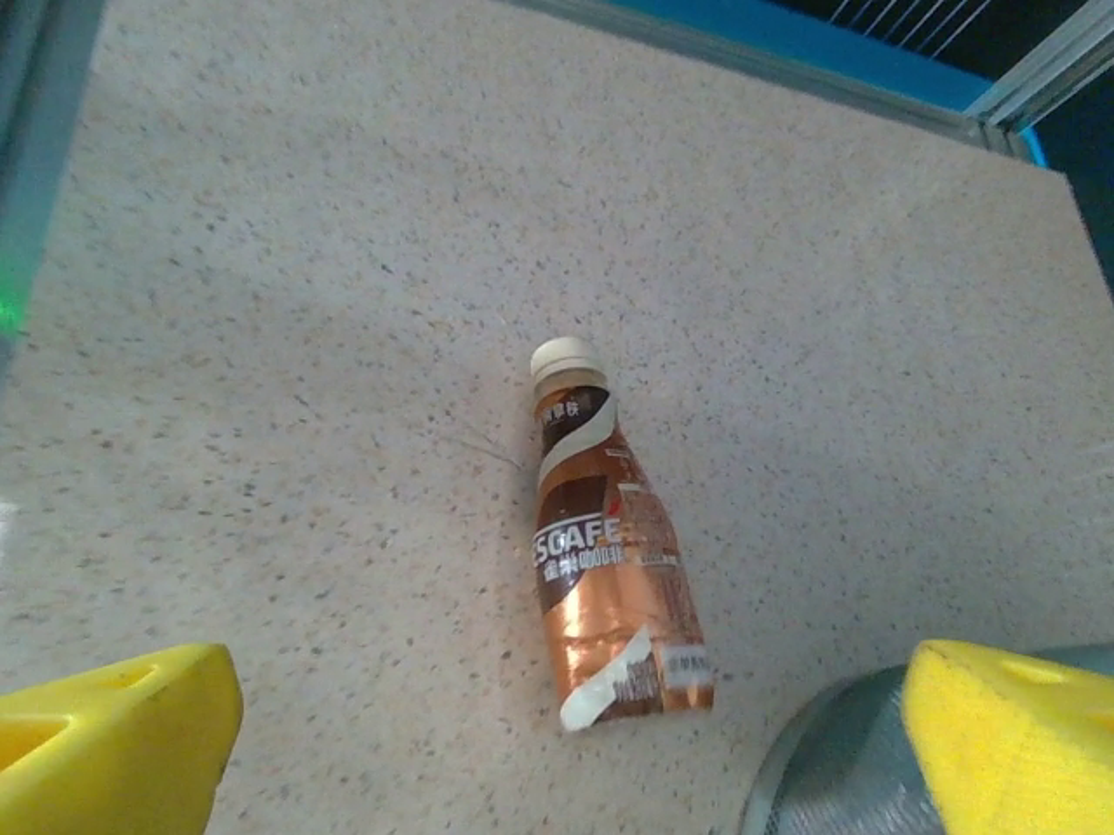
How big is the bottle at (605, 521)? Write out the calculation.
True size ~ 15.9 cm
Opposite edges: (573, 337), (639, 714)
Size in pixels = sqrt((639 - 573)**2 + (714 - 337)**2) = 383 px
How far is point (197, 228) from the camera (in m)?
0.30
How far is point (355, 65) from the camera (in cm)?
35.8
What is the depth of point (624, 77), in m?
0.43
